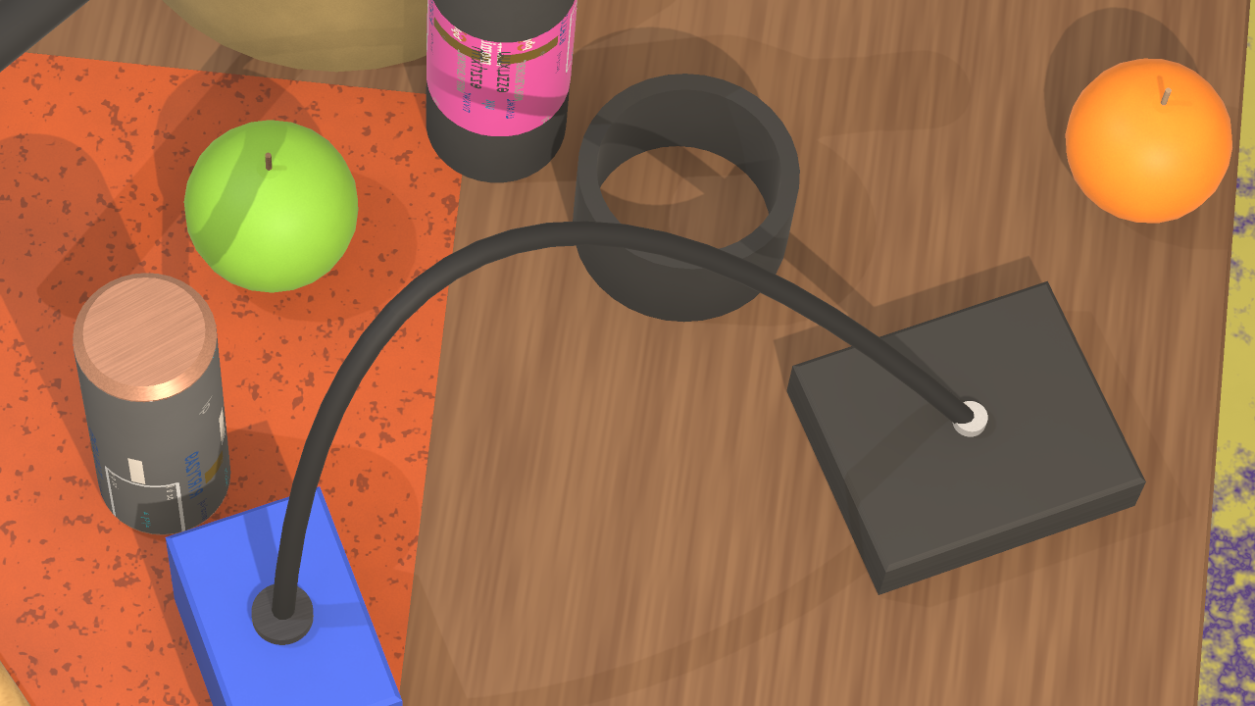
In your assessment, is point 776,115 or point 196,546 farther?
point 776,115

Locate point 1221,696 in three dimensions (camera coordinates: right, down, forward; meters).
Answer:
(0.393, 0.227, 2.350)

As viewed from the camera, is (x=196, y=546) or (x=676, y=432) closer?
(x=196, y=546)

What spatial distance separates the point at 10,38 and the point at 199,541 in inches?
8.18

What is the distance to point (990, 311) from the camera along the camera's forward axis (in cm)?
145.8

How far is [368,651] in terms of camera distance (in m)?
1.336

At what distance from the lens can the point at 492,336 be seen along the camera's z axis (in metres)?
1.472

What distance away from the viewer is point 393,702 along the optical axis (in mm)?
1329

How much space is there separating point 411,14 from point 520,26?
0.112 m

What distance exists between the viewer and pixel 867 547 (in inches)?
55.99

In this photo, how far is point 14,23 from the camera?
1.372 meters

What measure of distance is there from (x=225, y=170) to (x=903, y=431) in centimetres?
29.2

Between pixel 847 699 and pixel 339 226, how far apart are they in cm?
27.9

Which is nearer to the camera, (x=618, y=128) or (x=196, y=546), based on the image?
(x=196, y=546)

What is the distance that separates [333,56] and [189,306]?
0.222 meters

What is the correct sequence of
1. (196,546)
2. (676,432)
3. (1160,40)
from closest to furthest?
1. (196,546)
2. (676,432)
3. (1160,40)

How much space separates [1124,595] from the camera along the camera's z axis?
1438 millimetres

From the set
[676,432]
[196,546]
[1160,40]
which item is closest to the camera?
[196,546]

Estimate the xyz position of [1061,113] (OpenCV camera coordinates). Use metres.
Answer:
(0.187, -0.104, 1.535)

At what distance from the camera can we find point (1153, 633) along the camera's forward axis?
1.431 metres

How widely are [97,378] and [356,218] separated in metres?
0.182

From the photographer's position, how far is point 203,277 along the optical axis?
1.475m

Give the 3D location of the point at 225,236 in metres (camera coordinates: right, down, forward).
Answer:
(-0.161, -0.047, 1.426)
